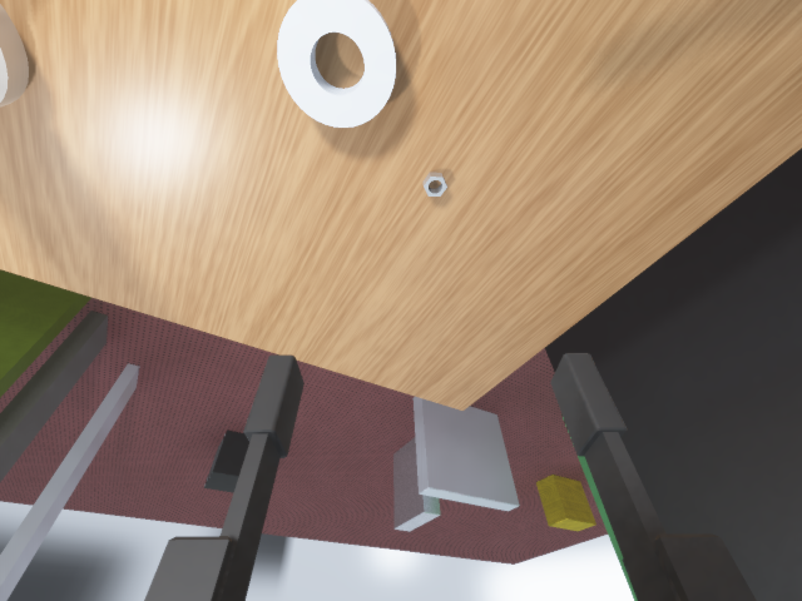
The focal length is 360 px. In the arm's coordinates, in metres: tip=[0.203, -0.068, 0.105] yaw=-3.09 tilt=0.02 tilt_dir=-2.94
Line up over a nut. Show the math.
Nut: pixel (436, 190)
Where the gripper would land: (408, 172)
Offset right in the picture ≈ 0.022 m
Offset up in the picture ≈ -0.014 m
Picture right, in the arm's axes = (cos(yaw), sin(yaw)) = (cos(-3.09), sin(-3.09)) = (-0.999, -0.052)
Picture up, in the arm's axes = (-sin(yaw), cos(yaw)) = (0.052, -0.999)
Move = offset right × picture right + offset up × picture up = 0.022 × (-0.999, -0.052) + (-0.014) × (0.052, -0.999) = (-0.023, 0.013) m
Goal = tip + move = (0.203, -0.068) + (-0.023, 0.013) = (0.180, -0.055) m
Length of the move = √((-0.023)² + 0.013²) = 0.026 m
Lined up before the move (within 0.02 m)? 0.026 ≥ 0.02, so no
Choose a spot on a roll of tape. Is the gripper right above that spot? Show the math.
Roll of tape: pixel (307, 73)
Where the gripper would land: (408, 172)
Offset right in the picture ≈ -0.062 m
Offset up in the picture ≈ 0.069 m
Picture right, in the arm's axes = (cos(yaw), sin(yaw)) = (cos(-3.09), sin(-3.09)) = (-0.999, -0.052)
Picture up, in the arm's axes = (-sin(yaw), cos(yaw)) = (0.052, -0.999)
Move = offset right × picture right + offset up × picture up = -0.062 × (-0.999, -0.052) + 0.069 × (0.052, -0.999) = (0.066, -0.066) m
Goal = tip + move = (0.203, -0.068) + (0.066, -0.066) = (0.269, -0.134) m
Length of the move = √(0.066² + (-0.066)²) = 0.093 m
Lined up (within 0.02 m)? 0.093 ≥ 0.02, so no
